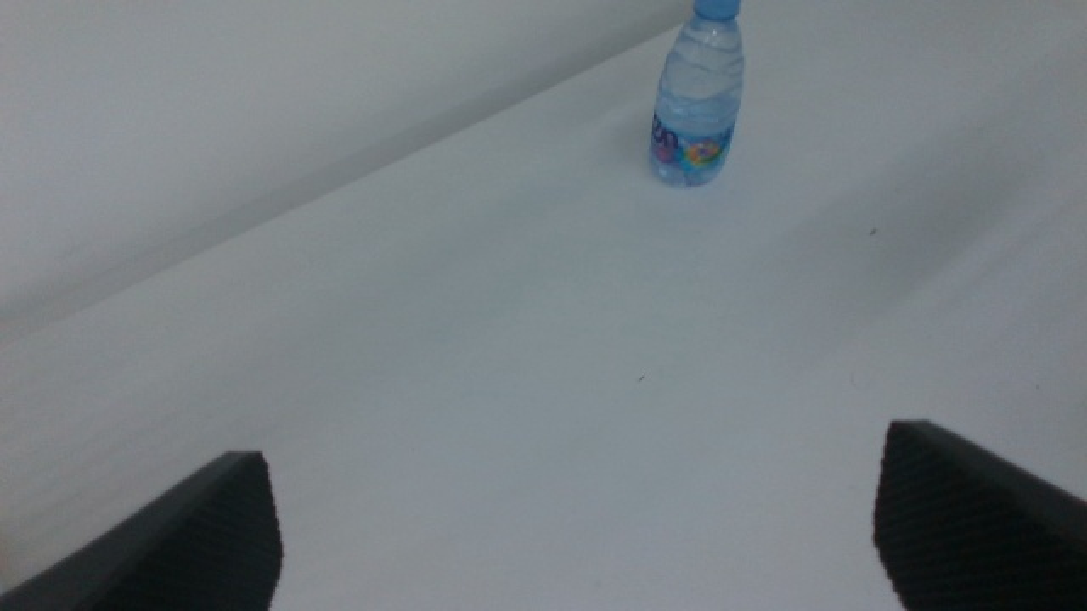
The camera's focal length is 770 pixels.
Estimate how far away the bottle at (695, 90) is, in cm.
58.9
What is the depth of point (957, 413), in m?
0.512
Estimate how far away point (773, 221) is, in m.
0.617
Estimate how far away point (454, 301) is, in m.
0.579
